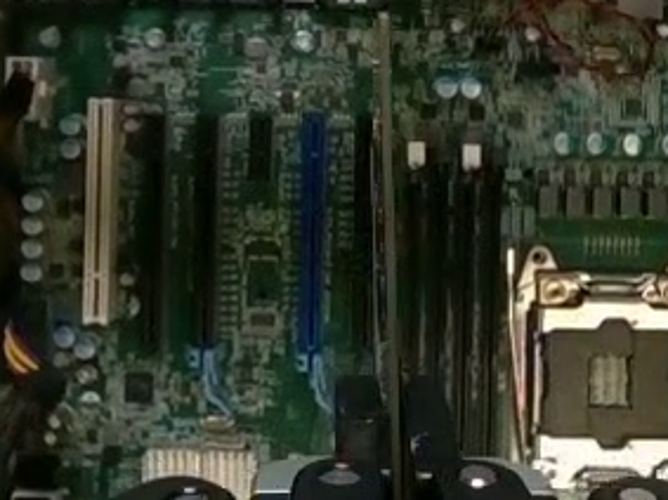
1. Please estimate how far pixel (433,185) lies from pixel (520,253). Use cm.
Looks like 4.4 centimeters.
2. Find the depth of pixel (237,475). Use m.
About 0.369 meters from the camera.
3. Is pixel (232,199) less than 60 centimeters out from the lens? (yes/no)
yes
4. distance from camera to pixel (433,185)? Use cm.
Estimated at 35.9 centimeters.
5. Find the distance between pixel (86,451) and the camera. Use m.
That's 0.374 meters.
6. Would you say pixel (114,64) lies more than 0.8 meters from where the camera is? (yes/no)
no
